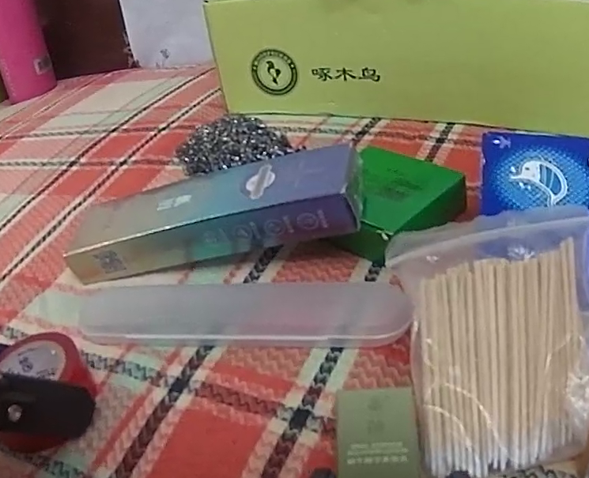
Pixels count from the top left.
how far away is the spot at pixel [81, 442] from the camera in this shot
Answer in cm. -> 19.6cm.
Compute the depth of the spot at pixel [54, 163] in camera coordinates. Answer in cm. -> 43.1cm.
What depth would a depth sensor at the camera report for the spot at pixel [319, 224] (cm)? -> 24.3cm.
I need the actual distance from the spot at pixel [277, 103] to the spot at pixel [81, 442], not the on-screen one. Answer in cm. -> 28.1cm.
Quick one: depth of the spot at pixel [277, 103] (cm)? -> 41.2cm.
